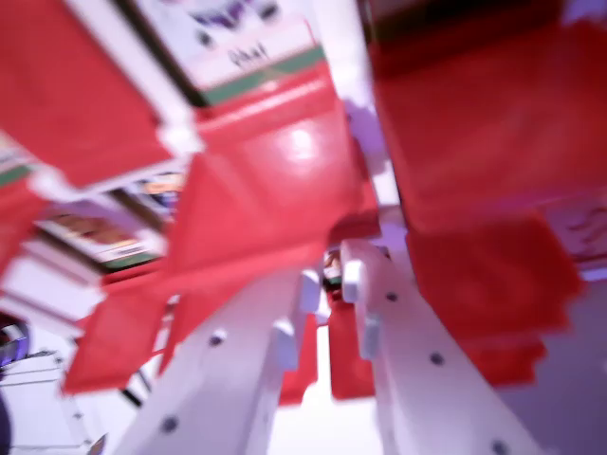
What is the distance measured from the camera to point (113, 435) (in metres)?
0.17

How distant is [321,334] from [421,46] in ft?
0.37

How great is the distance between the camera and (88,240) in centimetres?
9.6

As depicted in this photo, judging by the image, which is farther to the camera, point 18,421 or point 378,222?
point 18,421

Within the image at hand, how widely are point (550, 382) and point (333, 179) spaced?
130 mm

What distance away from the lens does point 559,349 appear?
11.5 centimetres

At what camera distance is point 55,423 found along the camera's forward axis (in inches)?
7.22

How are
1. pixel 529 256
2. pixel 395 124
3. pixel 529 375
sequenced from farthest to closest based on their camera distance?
pixel 529 375, pixel 529 256, pixel 395 124

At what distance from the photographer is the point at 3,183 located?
7.4 centimetres

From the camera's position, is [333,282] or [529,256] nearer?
[529,256]

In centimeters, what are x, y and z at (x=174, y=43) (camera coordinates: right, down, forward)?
(-2.1, -2.8, 5.3)

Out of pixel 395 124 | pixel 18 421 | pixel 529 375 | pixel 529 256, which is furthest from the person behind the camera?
pixel 18 421

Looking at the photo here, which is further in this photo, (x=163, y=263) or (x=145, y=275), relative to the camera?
(x=145, y=275)

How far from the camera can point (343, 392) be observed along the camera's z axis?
95mm

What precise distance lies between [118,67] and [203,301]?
0.191ft

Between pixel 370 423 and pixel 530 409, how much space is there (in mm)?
60

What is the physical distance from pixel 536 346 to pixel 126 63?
0.11m

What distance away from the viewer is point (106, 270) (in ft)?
0.35

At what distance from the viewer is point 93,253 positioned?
0.331 feet

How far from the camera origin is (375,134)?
0.199 ft

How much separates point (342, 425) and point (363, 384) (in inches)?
2.31

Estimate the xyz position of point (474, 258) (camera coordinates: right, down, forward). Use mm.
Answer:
(34, 9, 66)

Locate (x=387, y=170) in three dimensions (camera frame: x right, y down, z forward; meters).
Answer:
(0.018, -0.010, 0.070)
